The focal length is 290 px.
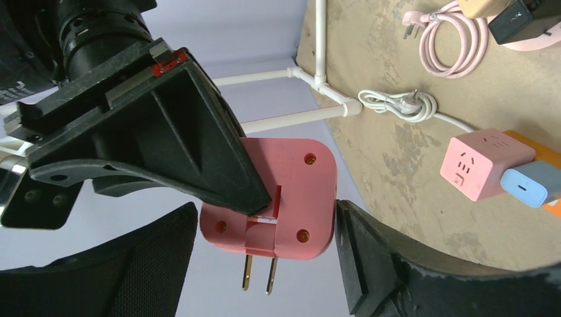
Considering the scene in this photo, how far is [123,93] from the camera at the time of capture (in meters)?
0.139

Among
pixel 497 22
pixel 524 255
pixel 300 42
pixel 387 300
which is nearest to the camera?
pixel 387 300

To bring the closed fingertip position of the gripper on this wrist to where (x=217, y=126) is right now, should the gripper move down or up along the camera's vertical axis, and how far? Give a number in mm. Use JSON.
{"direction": "up", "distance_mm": 41}

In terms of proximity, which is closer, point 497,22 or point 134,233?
point 134,233

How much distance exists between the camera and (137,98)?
0.446ft

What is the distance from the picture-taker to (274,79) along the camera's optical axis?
1.012 meters

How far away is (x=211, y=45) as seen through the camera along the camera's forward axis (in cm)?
91.5

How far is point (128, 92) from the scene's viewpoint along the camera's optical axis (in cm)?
13.8

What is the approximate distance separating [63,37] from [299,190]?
174 mm

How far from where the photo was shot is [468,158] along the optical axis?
321 mm

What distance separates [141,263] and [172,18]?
87.6cm

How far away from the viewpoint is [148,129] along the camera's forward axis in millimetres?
148

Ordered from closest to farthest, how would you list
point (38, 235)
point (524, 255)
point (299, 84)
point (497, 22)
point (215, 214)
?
point (215, 214) < point (497, 22) < point (524, 255) < point (38, 235) < point (299, 84)

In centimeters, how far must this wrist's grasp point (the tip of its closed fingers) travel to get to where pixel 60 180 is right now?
11.4

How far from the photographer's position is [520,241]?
0.379 m

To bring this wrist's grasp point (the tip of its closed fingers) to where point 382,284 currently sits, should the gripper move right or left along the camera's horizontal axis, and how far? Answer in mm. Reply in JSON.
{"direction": "right", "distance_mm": 38}

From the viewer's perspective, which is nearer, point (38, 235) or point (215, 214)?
point (215, 214)

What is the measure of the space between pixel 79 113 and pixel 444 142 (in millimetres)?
488

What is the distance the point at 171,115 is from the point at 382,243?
11.2cm

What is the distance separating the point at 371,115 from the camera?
25.44 inches

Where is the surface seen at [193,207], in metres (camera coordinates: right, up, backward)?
(-0.045, -0.023, -0.140)

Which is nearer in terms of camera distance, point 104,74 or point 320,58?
point 104,74

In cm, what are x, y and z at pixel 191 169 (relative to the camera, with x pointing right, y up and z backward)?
(-4.6, -0.4, -14.1)

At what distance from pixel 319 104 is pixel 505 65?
23.68 inches

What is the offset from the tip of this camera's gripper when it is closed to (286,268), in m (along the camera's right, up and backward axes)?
(0.011, -0.245, -0.563)

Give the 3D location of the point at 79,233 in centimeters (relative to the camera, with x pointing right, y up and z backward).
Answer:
(-51.3, -18.1, -70.1)

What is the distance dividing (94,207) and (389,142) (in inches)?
29.43
